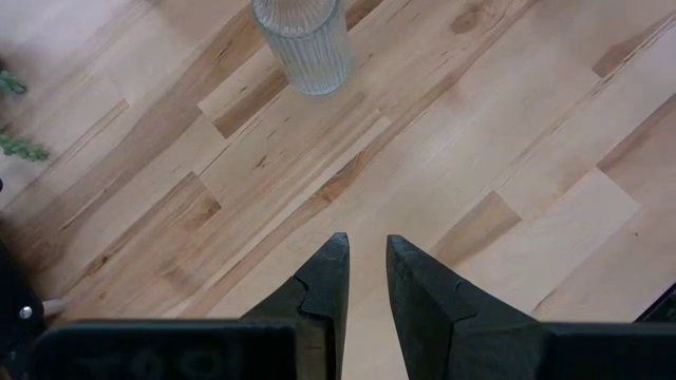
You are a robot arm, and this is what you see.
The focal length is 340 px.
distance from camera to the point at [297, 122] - 28.9 centimeters
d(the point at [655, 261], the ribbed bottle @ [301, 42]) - 29.4 centimeters
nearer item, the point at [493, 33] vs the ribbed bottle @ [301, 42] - the ribbed bottle @ [301, 42]
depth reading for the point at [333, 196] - 27.7 centimeters
